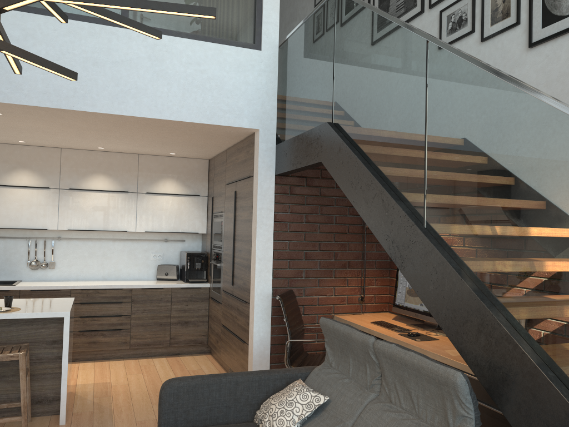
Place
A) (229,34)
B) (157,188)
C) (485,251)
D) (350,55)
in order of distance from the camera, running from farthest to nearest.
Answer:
(157,188)
(229,34)
(350,55)
(485,251)

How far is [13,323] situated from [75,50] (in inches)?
85.7

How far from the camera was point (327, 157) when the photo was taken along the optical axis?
3.39 metres

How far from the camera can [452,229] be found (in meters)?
2.23

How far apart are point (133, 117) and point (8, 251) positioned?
114 inches

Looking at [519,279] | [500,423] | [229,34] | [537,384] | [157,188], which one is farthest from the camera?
[157,188]

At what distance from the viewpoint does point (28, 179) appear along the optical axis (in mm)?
5548

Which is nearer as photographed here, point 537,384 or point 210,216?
point 537,384

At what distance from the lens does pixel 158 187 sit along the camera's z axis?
6054mm

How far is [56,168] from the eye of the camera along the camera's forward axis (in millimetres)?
5656

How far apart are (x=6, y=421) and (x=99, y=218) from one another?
2762mm

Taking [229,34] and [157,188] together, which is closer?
[229,34]

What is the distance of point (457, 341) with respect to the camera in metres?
2.11

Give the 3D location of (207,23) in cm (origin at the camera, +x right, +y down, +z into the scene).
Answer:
(-66, -164, 425)

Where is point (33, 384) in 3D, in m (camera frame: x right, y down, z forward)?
(-1.97, 1.34, 3.86)

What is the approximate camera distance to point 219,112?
4.22 meters

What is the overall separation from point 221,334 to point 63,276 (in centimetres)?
215

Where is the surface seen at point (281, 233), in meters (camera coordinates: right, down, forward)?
(-0.02, 0.18, 4.39)

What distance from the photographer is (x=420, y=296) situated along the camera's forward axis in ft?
7.73

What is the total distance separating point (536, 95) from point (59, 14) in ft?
5.70

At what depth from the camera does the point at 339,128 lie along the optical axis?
3.33 meters

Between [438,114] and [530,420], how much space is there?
1.35 meters

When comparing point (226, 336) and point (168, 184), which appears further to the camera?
point (168, 184)
